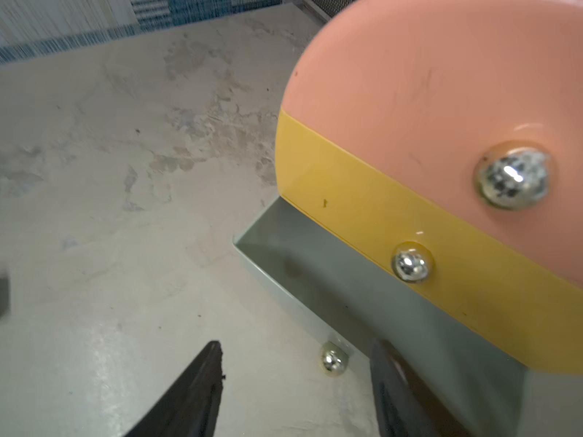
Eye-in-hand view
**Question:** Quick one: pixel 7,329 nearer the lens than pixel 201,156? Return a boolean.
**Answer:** true

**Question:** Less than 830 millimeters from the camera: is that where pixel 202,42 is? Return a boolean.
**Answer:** true

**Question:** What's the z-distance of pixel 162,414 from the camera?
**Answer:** 64 millimeters

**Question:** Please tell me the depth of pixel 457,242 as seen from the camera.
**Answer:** 109 millimeters

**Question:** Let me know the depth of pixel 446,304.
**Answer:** 133 millimeters

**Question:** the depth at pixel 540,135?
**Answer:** 73 millimeters

